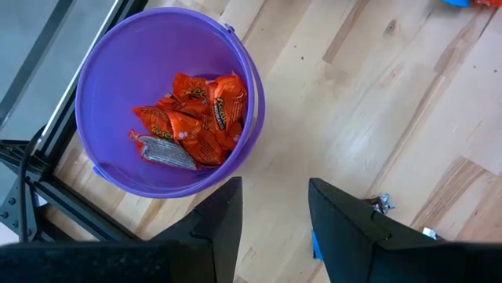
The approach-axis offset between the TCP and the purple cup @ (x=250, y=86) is 8.8 cm.
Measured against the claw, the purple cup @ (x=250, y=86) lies left.
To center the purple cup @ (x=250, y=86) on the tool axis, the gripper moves 1.2 cm left and 3.1 cm up.
